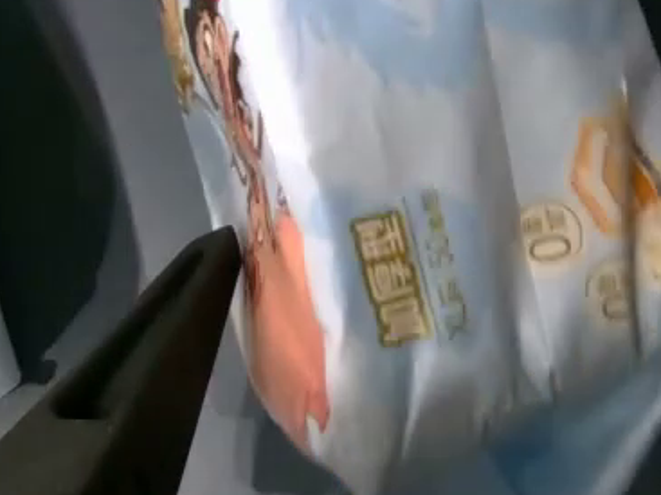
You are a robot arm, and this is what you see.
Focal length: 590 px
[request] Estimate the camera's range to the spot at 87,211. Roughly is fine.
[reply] About 18 centimetres.
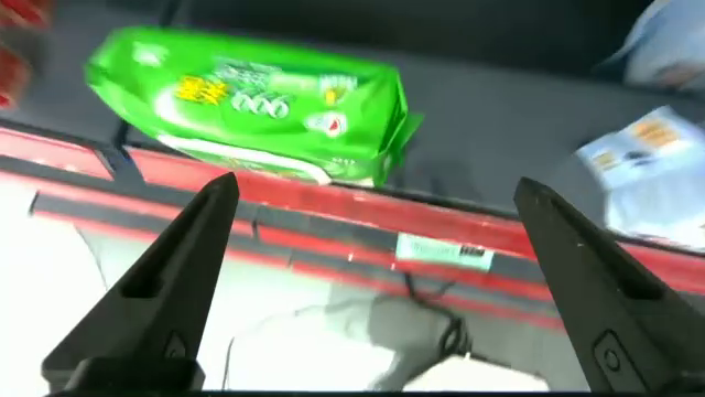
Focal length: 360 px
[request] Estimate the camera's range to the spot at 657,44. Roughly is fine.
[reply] About 28 centimetres.
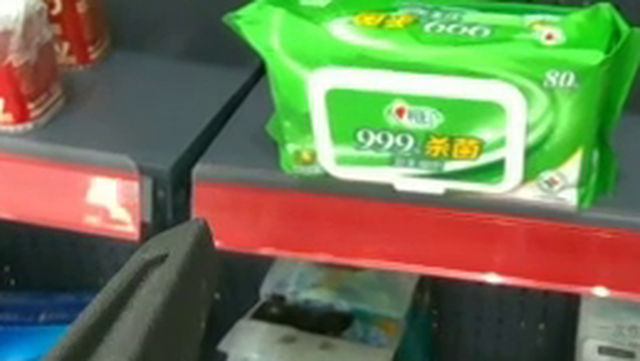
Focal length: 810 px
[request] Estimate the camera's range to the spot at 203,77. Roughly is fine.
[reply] About 59 centimetres.
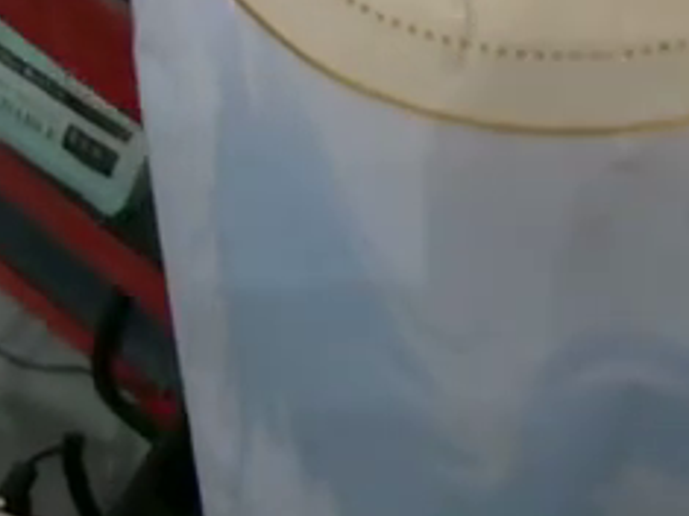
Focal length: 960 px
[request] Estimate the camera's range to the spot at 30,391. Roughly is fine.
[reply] About 129 centimetres.
